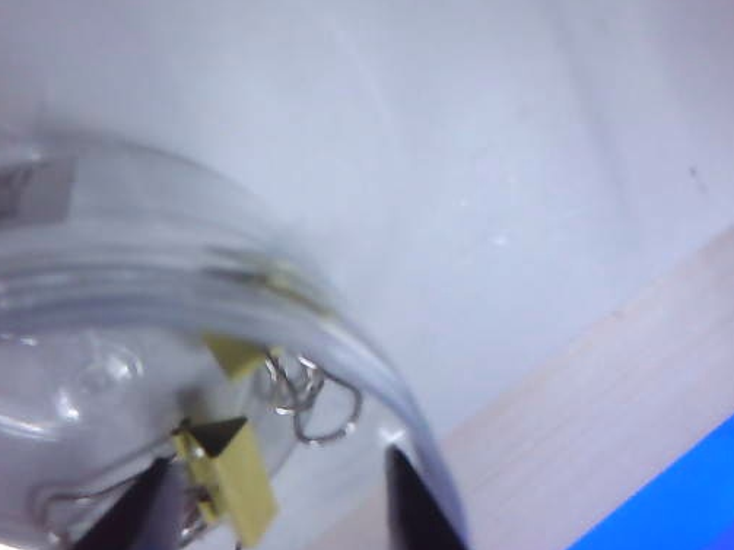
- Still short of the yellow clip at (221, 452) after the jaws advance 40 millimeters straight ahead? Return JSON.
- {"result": false}
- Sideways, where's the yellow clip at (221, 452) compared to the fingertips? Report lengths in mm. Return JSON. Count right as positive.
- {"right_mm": -15}
